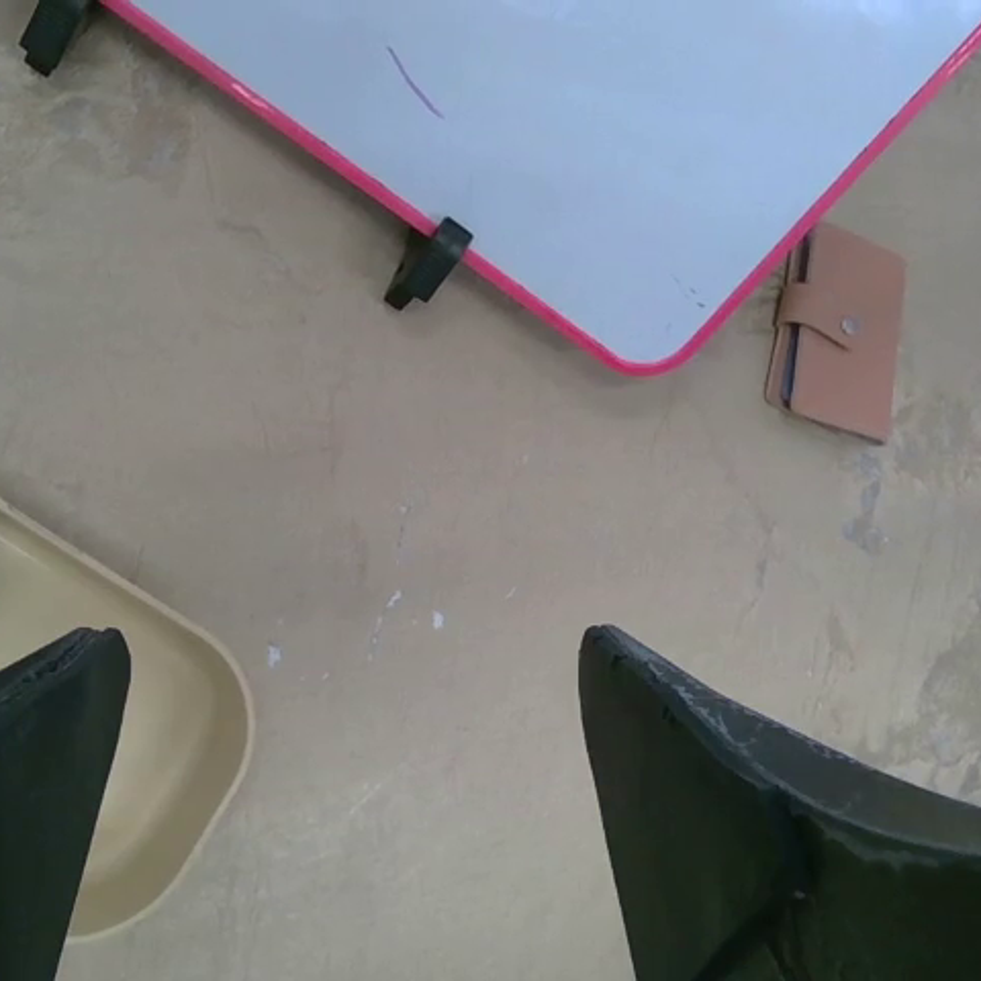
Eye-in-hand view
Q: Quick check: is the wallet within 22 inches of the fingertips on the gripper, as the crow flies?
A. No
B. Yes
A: B
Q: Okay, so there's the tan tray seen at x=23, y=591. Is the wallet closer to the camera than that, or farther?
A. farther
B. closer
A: A
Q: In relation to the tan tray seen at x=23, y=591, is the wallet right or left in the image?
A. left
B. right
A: B
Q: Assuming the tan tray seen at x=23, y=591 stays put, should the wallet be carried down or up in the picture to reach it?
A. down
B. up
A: A
